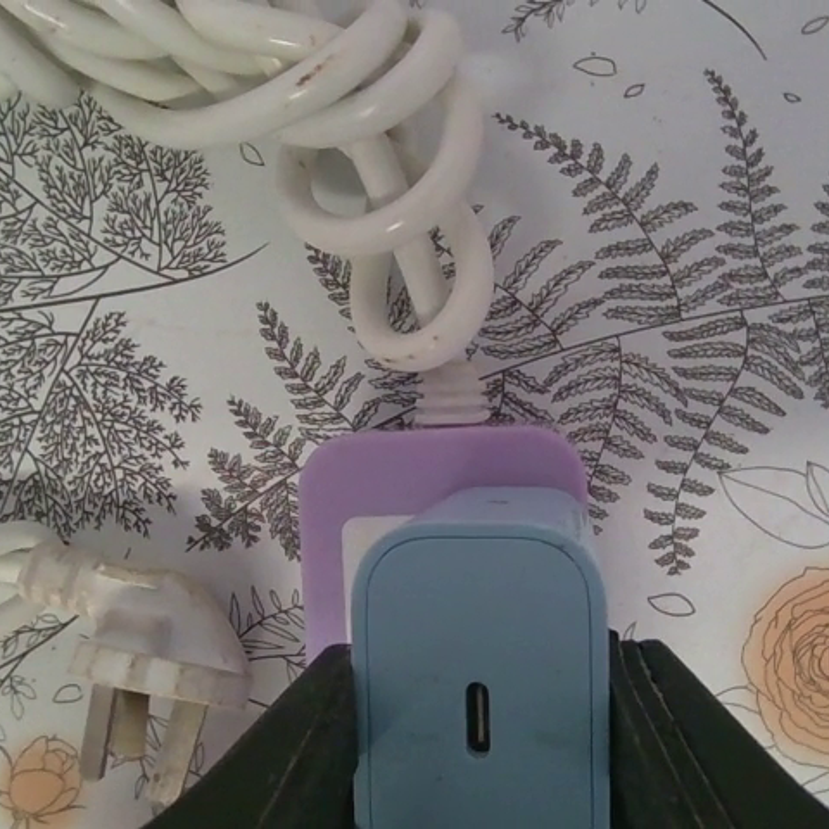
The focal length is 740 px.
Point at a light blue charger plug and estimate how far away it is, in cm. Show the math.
Location: (480, 634)
Opposite edges: (353, 658), (607, 658)
Size in the image = 607 - 353 = 254 px
Real size: about 2.7 cm
Distance from the camera = focal length * real size / size in the image = 740 * 2.7 / 254 = 7.9 cm
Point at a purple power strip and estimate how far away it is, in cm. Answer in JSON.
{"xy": [379, 474], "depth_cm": 12.4}
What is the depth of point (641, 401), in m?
0.150
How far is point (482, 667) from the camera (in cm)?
7.8
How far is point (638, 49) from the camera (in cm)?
14.9
